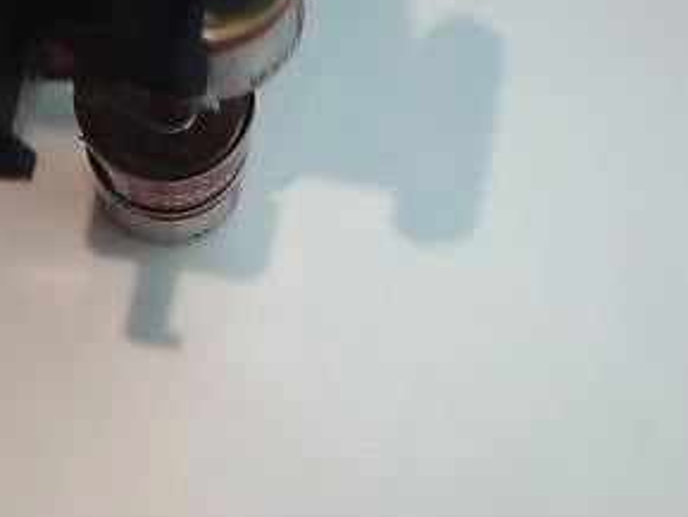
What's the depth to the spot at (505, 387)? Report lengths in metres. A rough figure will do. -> 0.39 metres
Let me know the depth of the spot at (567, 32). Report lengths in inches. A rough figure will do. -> 17 inches
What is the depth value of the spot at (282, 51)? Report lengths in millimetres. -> 286 millimetres
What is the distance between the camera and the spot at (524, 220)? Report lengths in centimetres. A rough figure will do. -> 40 centimetres
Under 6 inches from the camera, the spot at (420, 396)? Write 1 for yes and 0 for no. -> 0
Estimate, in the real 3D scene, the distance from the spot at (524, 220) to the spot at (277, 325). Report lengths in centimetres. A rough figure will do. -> 10 centimetres
